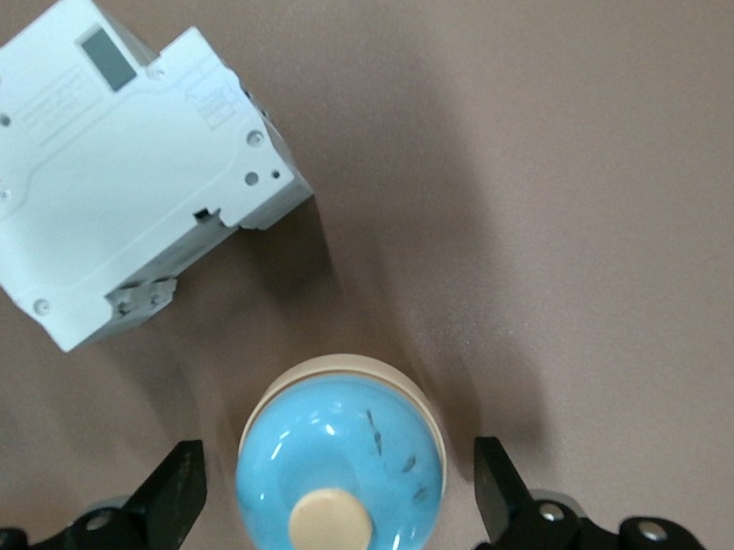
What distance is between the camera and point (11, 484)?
15.2 centimetres

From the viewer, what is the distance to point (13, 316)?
5.80 inches

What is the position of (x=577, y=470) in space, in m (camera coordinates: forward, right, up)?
(0.148, 0.069, -0.064)

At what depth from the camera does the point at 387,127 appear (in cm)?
14.1

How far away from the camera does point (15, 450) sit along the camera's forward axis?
0.494 ft

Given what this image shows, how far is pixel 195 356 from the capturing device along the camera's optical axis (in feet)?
0.483

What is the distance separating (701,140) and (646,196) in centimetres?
2.3

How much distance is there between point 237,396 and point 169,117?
8.7 centimetres

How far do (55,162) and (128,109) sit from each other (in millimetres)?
22

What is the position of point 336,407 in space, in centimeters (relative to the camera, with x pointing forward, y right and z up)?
(11.5, -0.8, -3.3)

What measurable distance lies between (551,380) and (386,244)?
6.8 cm

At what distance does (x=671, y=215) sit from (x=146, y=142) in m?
0.151

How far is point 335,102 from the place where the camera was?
0.141m

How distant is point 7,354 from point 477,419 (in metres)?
0.154

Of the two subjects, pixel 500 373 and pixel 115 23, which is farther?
pixel 500 373

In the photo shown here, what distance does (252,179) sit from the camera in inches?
4.28

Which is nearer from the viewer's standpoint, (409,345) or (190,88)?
(190,88)

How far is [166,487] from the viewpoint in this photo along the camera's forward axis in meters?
0.120

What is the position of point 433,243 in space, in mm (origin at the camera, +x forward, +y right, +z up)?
(144, 21, 10)

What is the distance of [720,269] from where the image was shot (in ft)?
0.466

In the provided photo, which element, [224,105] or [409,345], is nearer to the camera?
[224,105]
